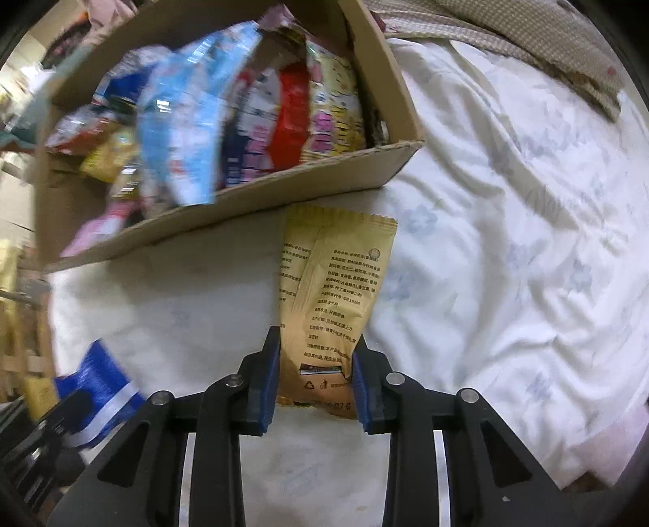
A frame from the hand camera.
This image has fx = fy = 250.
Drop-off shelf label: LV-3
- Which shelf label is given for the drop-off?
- The drop-off shelf label is LV-3.
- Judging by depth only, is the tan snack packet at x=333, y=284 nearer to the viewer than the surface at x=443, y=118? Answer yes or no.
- Yes
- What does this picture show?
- A black gripper is positioned around a tan packet on a white floral sheet, just below a cardboard box of colourful wrapped packets.
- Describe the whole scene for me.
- A black two-jawed gripper reaches in from the bottom and is around the lower end of a tan packet lying on a white floral cloth. Above it is an open cardboard box filled with colourful packets. Another packet lies off to the left, and a patterned cloth is bunched at the top right.
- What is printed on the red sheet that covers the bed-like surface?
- The sheet is white rather than red, and it has a faint floral pattern.
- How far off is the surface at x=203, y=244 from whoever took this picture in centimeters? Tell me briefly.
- The depth of the surface at x=203, y=244 is 17.7 centimetres.
